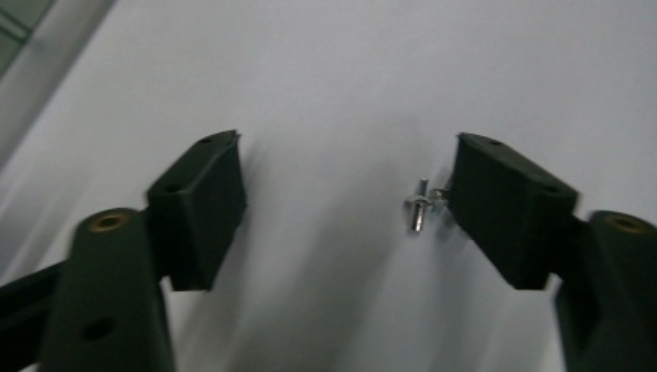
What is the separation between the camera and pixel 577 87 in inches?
5.03

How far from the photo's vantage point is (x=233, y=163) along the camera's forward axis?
0.092 metres

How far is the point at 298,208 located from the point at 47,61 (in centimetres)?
9.3

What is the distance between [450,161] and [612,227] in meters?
0.055

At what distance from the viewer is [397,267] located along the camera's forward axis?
0.371 ft

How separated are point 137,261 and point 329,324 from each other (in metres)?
0.067

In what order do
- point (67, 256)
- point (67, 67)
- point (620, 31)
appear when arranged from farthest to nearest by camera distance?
point (620, 31)
point (67, 67)
point (67, 256)

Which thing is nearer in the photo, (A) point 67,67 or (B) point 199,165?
(B) point 199,165

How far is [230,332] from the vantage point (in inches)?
4.13

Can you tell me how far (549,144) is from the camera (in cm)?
12.4

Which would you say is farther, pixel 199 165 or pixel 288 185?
pixel 288 185

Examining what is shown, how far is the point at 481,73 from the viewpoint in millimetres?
124

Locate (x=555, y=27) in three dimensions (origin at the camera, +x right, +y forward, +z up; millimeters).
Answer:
(88, 129, 62)

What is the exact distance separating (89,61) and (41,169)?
0.037 metres

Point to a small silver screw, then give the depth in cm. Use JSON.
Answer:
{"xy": [419, 206], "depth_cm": 11.5}

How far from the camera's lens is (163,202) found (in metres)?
0.069

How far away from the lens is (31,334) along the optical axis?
6.1 cm

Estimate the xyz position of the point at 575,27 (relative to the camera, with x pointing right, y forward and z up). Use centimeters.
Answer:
(9.7, 13.0, 6.2)
